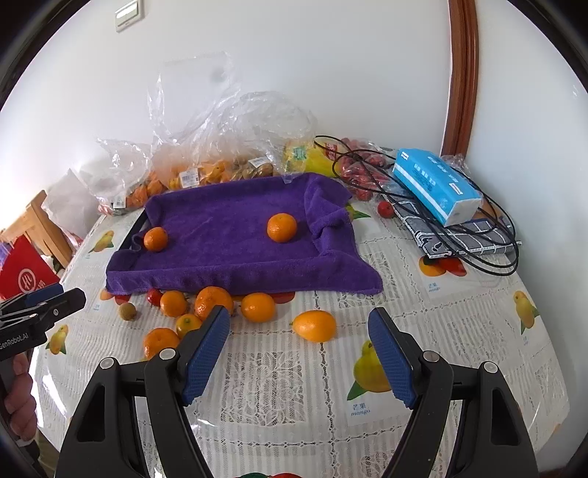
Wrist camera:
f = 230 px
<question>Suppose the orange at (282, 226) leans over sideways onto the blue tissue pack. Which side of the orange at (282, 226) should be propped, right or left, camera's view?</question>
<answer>right</answer>
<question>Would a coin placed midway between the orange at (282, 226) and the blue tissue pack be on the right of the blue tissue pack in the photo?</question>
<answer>no</answer>
